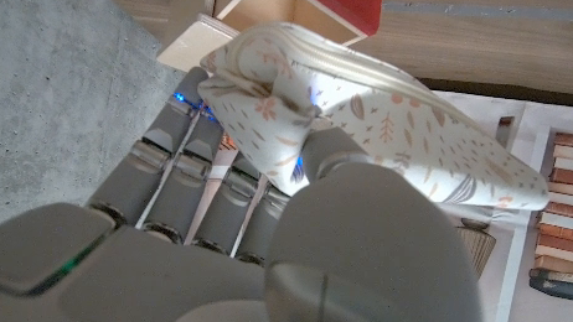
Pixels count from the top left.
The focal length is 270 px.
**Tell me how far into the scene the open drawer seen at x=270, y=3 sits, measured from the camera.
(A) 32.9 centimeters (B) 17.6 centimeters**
(A) 32.9 centimeters

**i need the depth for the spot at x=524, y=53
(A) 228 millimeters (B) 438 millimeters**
(B) 438 millimeters

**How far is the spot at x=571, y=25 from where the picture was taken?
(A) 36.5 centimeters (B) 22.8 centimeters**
(A) 36.5 centimeters

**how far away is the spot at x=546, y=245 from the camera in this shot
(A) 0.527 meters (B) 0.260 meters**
(A) 0.527 meters

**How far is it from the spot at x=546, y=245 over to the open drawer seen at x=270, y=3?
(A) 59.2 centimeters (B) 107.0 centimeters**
(A) 59.2 centimeters

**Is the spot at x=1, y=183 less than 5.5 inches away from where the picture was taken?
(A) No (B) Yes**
(A) No

